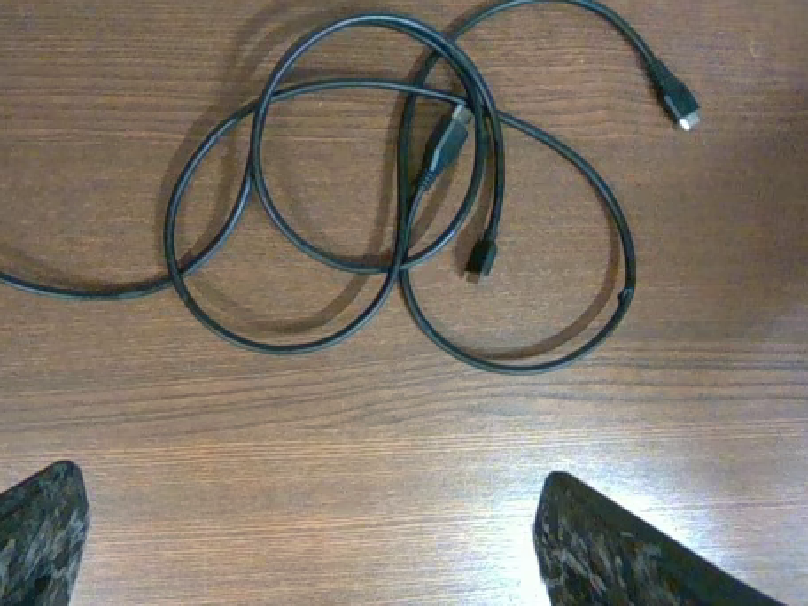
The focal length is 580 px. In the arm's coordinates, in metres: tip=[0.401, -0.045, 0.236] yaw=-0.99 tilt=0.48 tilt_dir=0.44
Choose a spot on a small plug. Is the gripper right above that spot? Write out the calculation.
Small plug: at (679, 101)
Where the gripper would land: (291, 358)
Error right in the picture ≈ 0.237 m
Error up in the picture ≈ 0.158 m
Picture right, in the arm's axes = (cos(yaw), sin(yaw)) = (cos(-0.99), sin(-0.99)) = (0.549, -0.836)
Picture up, in the arm's axes = (-sin(yaw), cos(yaw)) = (0.836, 0.549)
Move = error right * picture right + error up * picture up = 0.237 * (0.549, -0.836) + 0.158 * (0.836, 0.549) = (0.262, -0.111) m
Goal = tip + move = (0.401, -0.045) + (0.262, -0.111) = (0.663, -0.156) m
Length of the move = sqrt(0.262^2 + (-0.111)^2) = 0.285 m
Lined up (within 0.02 m)? 0.285 >= 0.02, so no
